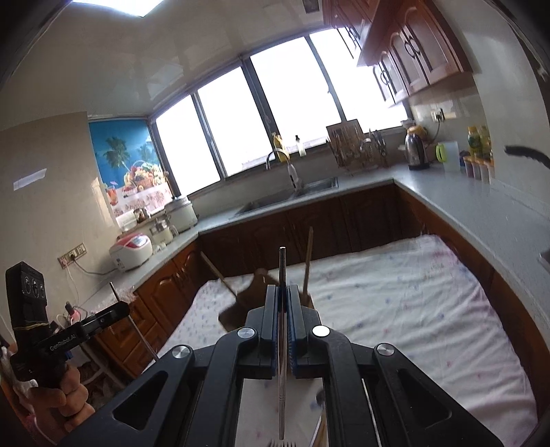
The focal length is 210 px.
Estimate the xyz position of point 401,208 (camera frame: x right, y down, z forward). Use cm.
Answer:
(71.6, -15.9, 108.9)

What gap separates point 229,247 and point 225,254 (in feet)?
0.246

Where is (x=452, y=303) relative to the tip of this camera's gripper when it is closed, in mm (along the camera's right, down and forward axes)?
(337, 95, 165)

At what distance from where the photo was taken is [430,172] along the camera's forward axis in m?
0.926

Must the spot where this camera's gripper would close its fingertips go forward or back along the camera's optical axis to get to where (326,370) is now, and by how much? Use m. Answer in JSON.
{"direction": "back", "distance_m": 0.067}

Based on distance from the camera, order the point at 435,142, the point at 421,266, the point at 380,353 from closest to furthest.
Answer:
1. the point at 380,353
2. the point at 421,266
3. the point at 435,142

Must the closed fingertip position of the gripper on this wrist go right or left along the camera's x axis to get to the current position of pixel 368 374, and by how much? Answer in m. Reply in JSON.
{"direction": "right", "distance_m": 0.030}

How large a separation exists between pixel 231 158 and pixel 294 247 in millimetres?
1213

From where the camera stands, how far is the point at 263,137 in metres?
1.880

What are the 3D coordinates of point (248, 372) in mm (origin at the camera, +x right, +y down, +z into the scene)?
(-11, 49, 63)

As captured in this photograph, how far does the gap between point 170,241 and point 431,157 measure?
2.094 m

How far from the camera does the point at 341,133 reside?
4.575ft

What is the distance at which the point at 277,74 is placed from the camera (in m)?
1.586

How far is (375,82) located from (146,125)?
2479 millimetres

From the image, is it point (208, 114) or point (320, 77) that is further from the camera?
point (208, 114)

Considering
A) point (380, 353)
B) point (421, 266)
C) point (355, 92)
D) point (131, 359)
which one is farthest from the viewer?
point (355, 92)

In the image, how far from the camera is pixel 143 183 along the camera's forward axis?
183.7 cm

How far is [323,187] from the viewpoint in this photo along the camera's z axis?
1.434 m

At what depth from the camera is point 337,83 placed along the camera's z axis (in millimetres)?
1510

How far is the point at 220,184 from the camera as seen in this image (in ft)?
6.758

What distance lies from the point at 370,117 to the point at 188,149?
1.919 m

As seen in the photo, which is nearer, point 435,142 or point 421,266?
point 421,266

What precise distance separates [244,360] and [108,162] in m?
2.223

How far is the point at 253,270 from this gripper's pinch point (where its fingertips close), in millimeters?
1489

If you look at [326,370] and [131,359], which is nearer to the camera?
[326,370]

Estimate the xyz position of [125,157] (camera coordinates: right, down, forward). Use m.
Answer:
(-1.569, -0.796, 1.621)

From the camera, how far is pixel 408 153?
3.530ft
